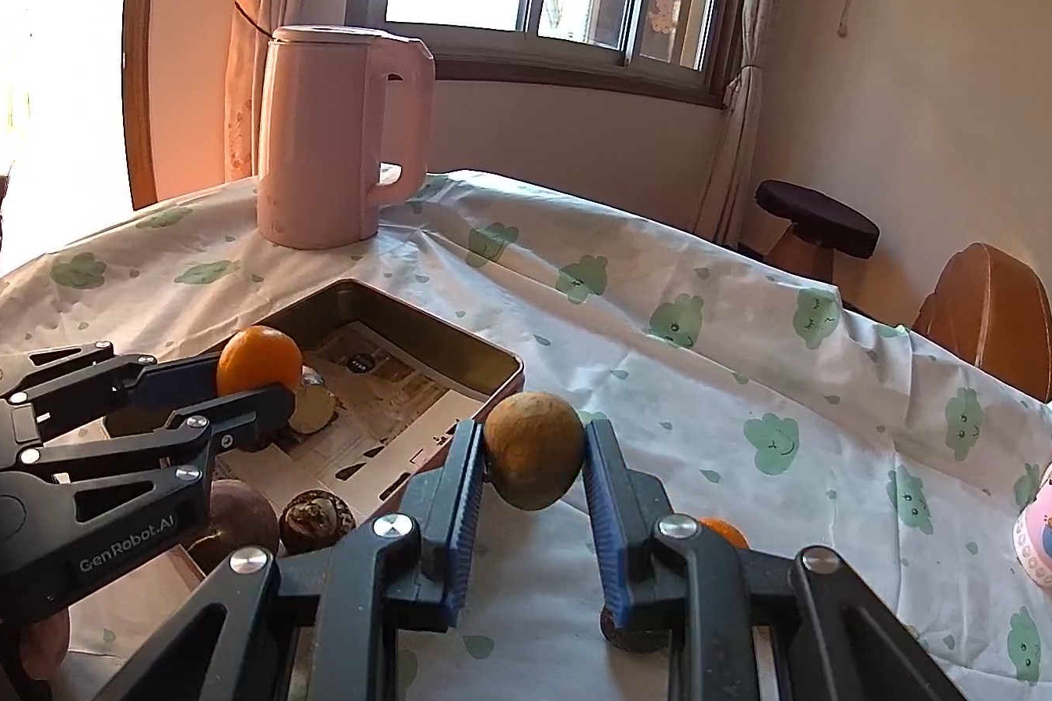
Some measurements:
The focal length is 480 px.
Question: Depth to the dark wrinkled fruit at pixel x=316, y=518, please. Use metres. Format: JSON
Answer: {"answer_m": 0.181}

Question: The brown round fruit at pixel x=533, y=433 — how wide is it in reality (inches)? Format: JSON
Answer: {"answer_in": 0.9}

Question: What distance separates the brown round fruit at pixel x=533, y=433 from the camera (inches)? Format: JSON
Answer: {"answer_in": 4.2}

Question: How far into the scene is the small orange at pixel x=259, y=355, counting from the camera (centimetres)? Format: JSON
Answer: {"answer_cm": 16.5}

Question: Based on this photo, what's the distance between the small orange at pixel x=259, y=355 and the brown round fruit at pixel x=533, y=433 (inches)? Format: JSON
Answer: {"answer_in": 4.8}

